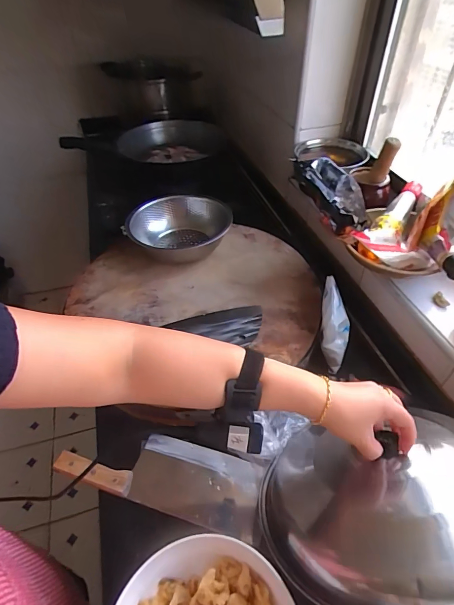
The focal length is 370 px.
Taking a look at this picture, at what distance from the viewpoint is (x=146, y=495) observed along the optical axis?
52.4 centimetres

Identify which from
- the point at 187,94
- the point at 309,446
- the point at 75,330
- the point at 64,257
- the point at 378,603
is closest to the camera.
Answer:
the point at 75,330

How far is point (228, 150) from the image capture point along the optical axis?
3.691ft

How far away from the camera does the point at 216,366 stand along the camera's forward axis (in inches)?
13.73

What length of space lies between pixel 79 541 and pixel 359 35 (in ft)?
5.46

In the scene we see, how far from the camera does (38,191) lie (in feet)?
5.73

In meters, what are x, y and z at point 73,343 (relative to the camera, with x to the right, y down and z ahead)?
(-0.118, 0.031, 0.283)

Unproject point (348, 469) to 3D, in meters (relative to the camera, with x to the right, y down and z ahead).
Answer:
(0.144, 0.198, 0.435)

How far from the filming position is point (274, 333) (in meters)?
0.65

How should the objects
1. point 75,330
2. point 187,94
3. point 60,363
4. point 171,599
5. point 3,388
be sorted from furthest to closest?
point 187,94, point 171,599, point 75,330, point 60,363, point 3,388

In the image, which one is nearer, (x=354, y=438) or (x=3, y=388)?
(x=3, y=388)

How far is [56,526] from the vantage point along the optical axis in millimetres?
1233

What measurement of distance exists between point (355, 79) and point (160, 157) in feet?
1.89

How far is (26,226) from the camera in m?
1.85

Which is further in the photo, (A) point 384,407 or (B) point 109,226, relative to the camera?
(B) point 109,226

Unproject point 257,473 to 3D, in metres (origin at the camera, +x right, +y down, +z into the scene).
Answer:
(0.045, 0.256, 0.549)

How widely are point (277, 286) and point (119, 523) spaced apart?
479 millimetres

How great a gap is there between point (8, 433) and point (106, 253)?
3.412ft

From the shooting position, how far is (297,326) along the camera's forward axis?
0.66m

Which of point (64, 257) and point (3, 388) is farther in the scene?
point (64, 257)

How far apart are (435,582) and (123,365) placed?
32.8 centimetres

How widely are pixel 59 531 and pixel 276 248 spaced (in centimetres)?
117.5

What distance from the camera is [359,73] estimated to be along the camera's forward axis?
89.5cm
